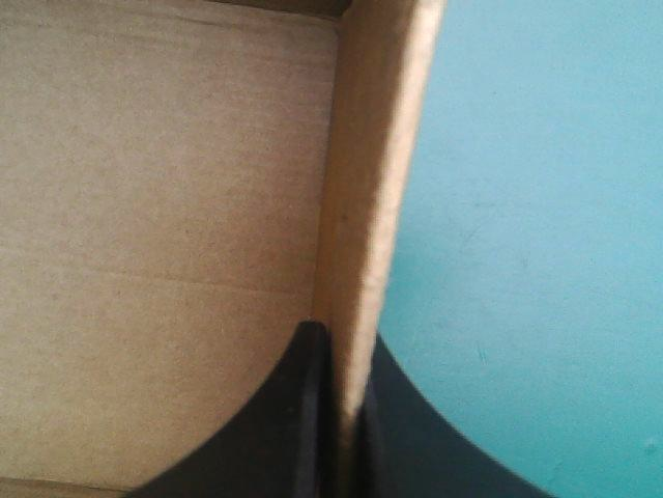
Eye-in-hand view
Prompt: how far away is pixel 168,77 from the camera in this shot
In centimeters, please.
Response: 16.0 cm

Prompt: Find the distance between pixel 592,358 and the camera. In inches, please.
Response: 7.4 in

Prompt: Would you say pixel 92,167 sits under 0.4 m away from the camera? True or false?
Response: true

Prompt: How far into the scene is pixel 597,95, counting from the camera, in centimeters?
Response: 17.5 cm

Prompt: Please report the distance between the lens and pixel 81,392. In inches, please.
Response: 7.4 in

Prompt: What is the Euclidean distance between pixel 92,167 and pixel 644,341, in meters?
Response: 0.202 m

